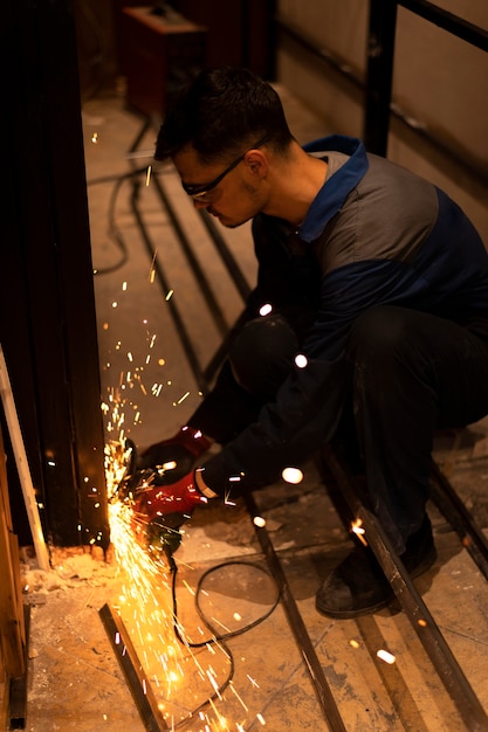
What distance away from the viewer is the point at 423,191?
2268 millimetres

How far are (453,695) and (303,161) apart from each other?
1205mm

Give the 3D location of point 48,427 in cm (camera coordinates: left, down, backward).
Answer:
(45, 14, -221)

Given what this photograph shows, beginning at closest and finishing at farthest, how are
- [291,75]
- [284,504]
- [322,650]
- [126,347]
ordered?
1. [322,650]
2. [284,504]
3. [126,347]
4. [291,75]

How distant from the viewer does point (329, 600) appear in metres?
2.31

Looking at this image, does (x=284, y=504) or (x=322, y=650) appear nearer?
(x=322, y=650)

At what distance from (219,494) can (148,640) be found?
38cm

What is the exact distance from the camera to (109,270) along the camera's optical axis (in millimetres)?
4016

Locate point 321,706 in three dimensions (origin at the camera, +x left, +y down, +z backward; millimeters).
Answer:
(-168, 741, -2080)

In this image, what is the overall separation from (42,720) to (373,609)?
81 cm

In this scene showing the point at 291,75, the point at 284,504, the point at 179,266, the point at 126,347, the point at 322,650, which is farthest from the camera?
the point at 291,75

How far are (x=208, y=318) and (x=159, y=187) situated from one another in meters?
1.37

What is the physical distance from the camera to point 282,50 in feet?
20.0

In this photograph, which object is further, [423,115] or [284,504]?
[423,115]

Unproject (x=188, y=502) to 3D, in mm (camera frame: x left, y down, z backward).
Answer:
(137, 339, -2379)

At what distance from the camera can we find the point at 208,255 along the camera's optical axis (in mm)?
4168

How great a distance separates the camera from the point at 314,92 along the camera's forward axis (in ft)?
18.6

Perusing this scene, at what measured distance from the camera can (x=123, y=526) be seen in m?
2.43

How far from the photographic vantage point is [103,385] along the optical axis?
3.20 m

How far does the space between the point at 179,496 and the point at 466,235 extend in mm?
942

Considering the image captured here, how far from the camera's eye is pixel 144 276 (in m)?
3.98

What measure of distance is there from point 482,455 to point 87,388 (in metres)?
1.26
